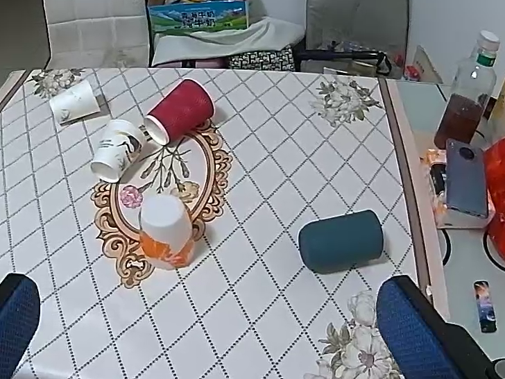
So that the arms' paths don't cross, which object should the left-hand arm in the image handle, the orange-and-white cup seen at x=166, y=230 or the bottle seen at x=466, y=96?
the orange-and-white cup
Does the dark teal cup seen at x=340, y=241 sit sideways between the phone and the image's right edge?
no
If the hand sits mid-frame, which side of it, right or left, has less room to spare because of the orange-and-white cup seen at x=166, y=230?
left
Is the dark teal cup seen at x=340, y=241 neither left of the centre nor in the exact middle of the photo?
yes
A bar sliding in from the right side of the image would reach which one last, the red cup seen at x=179, y=110 or the phone?
the red cup
If a banner gradually covered the image from the top down, which of the dark teal cup seen at x=340, y=241 or the phone would be hidden first?
the phone
